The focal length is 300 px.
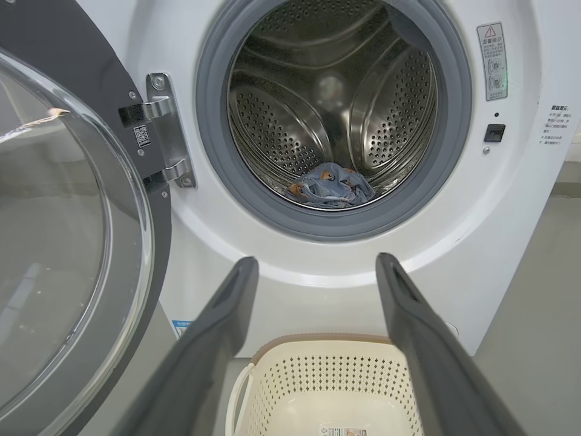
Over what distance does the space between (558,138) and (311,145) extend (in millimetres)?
457

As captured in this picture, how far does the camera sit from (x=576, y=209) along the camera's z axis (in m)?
0.931

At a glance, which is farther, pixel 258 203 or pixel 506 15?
pixel 258 203

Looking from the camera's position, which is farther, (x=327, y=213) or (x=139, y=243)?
(x=327, y=213)

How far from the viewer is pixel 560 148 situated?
0.987ft

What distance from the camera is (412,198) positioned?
14.76 inches

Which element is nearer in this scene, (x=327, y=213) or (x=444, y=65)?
(x=444, y=65)

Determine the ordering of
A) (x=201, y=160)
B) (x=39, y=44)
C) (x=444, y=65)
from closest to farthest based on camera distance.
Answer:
(x=39, y=44), (x=444, y=65), (x=201, y=160)

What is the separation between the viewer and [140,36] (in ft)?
0.962

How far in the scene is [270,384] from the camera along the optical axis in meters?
0.483

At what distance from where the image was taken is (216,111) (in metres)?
0.336

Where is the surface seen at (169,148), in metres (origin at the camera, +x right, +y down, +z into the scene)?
(-0.135, -0.078, 0.348)

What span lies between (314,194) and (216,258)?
7.35 inches

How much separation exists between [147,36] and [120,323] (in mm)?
266

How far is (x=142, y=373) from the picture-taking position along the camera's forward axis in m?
0.570

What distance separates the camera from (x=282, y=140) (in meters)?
0.654

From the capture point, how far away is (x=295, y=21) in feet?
1.688

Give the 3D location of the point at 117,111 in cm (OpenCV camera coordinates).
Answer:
(-15.2, -9.5, 27.4)

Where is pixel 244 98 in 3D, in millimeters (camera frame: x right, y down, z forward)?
(-93, -244, 610)

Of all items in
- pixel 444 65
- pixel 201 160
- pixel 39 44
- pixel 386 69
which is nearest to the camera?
pixel 39 44

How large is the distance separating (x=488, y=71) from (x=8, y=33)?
39.9cm

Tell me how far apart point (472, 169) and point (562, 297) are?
557mm

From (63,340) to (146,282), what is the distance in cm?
9.2
